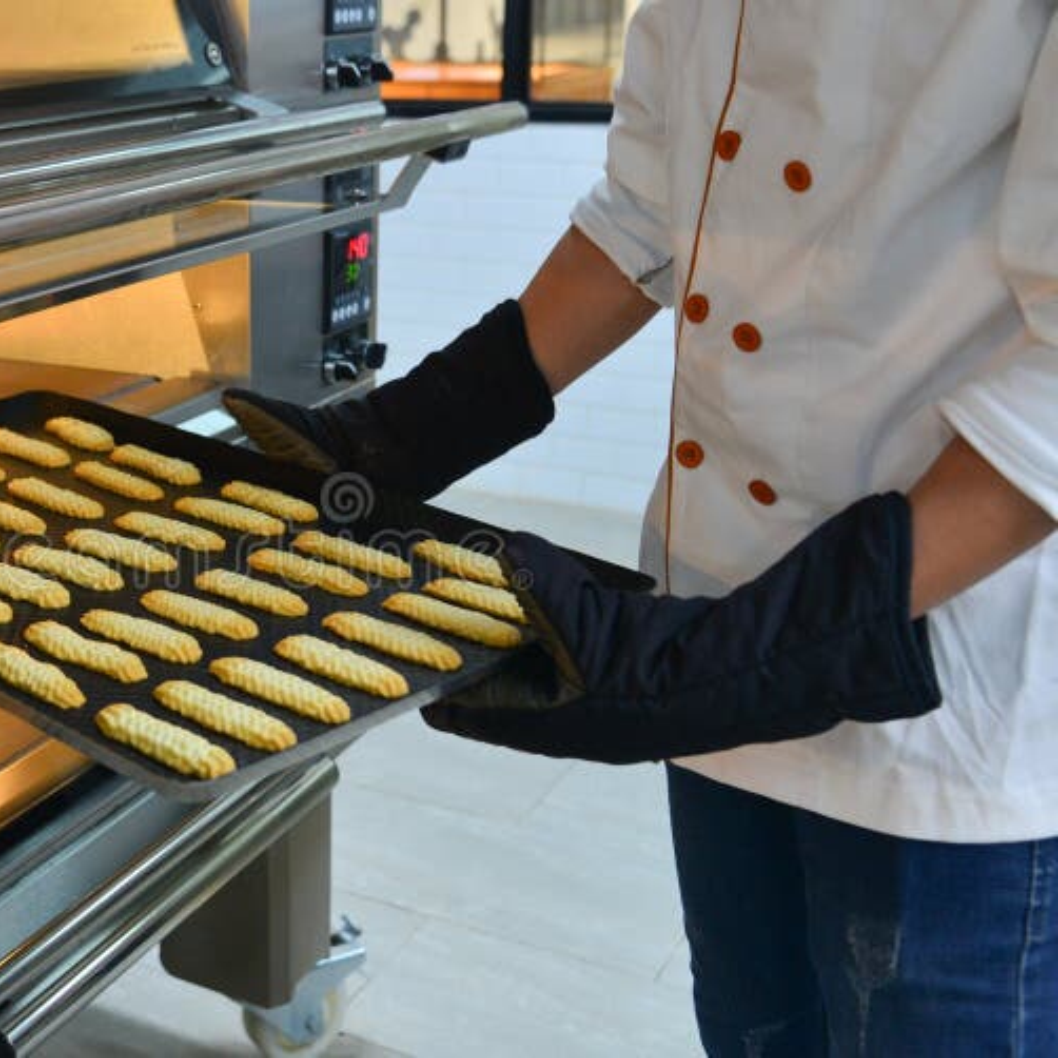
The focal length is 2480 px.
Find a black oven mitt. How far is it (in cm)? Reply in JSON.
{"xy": [713, 654], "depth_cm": 133.8}
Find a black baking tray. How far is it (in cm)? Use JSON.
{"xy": [216, 466], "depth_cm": 166.7}
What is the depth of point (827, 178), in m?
1.43
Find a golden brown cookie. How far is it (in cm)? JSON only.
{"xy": [281, 688], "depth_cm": 136.9}
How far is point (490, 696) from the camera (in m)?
1.40
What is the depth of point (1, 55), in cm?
167.0
